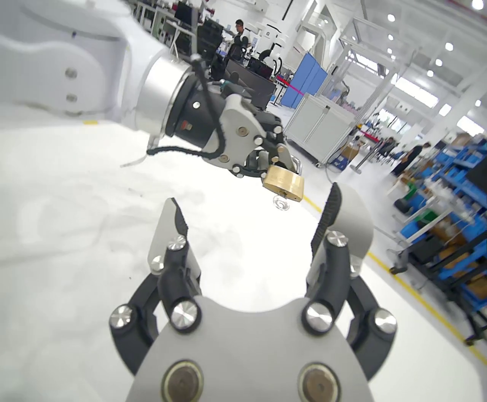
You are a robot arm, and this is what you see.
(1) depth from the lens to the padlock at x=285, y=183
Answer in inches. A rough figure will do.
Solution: 8 inches
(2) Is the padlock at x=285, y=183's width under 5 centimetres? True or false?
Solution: true
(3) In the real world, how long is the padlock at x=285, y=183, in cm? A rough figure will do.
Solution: 5 centimetres
